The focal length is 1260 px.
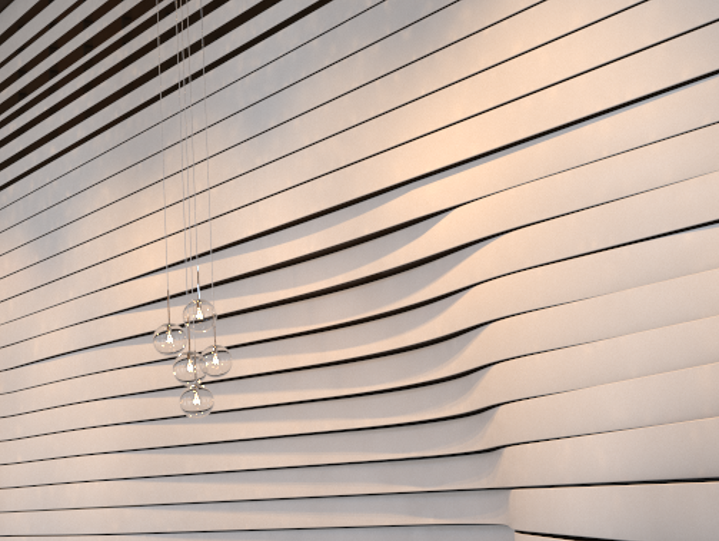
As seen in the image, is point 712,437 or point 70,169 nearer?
point 712,437

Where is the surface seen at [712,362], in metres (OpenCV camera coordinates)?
(1.17, 0.31, 4.20)

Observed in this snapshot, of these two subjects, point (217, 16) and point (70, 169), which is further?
point (70, 169)

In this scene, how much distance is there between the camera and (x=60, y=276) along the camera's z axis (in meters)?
8.87

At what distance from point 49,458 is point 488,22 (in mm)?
5058

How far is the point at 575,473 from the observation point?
4.56m

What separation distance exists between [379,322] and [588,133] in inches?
71.3

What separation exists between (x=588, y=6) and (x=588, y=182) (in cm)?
70

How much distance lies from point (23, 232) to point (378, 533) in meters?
3.96

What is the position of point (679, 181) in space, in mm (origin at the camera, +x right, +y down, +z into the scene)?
(1170, -322, 4681)

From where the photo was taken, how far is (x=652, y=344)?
4.47 metres

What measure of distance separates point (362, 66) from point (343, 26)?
0.28 meters

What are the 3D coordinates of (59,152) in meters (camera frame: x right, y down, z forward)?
(-2.14, -0.83, 9.04)

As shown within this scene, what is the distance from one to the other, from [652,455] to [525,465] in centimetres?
115

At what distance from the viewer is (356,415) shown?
6.86 metres

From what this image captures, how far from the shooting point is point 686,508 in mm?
3350

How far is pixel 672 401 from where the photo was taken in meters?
4.10

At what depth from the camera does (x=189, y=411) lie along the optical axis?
607 cm

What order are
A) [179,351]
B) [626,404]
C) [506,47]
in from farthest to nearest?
[179,351]
[506,47]
[626,404]

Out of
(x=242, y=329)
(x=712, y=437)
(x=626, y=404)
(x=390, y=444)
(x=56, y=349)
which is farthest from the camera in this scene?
(x=56, y=349)

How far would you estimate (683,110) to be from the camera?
4.71m

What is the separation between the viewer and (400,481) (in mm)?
6806

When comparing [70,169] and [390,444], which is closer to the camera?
[390,444]
